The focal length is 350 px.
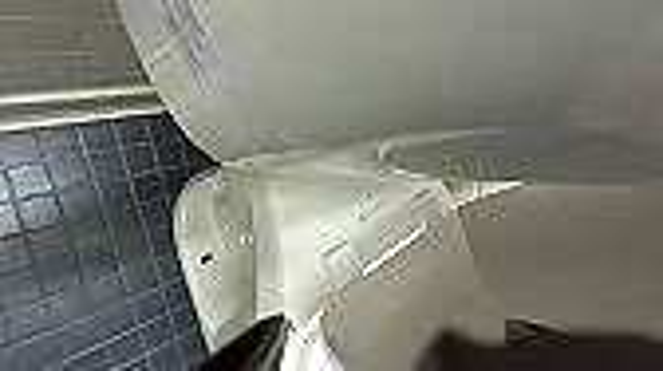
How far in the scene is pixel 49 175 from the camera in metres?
0.569

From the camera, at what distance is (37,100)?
0.535 metres

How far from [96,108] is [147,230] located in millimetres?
227

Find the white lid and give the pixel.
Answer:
(396,69)

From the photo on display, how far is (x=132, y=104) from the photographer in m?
0.627

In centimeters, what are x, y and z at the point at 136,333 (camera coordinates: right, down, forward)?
(-34.0, 24.6, 62.8)

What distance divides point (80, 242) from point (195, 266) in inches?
7.42

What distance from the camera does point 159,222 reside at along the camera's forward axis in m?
0.664

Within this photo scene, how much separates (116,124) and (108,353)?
398 millimetres

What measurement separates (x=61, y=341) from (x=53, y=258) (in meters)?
0.133

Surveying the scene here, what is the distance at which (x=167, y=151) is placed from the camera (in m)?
0.682

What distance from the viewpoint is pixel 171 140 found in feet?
2.257

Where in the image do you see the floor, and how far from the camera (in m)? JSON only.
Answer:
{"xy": [69, 246], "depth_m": 0.578}

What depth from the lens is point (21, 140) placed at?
0.550 m

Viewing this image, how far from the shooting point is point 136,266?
2.084 ft

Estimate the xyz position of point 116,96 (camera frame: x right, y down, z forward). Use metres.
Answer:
(-0.362, -0.170, 0.606)
